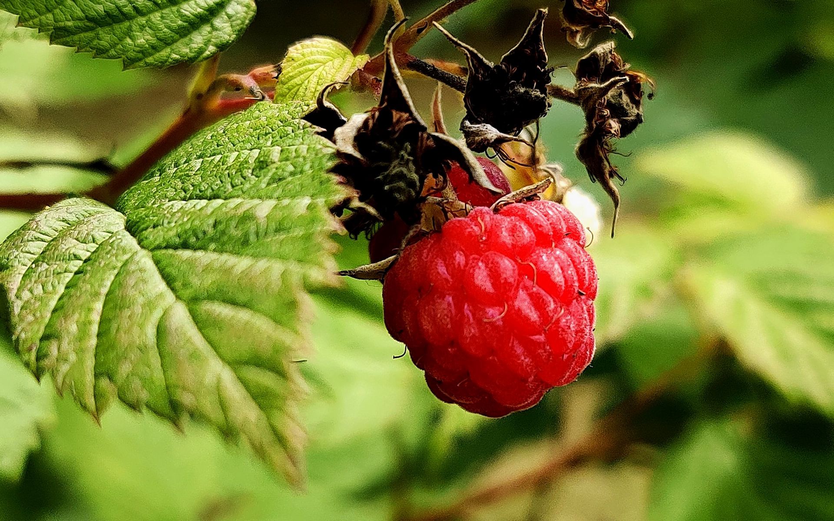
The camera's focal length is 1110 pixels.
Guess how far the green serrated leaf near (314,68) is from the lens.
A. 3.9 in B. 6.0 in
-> A
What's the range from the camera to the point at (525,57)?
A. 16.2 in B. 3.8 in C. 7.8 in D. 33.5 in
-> B
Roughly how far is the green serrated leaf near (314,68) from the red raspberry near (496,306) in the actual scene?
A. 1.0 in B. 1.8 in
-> A
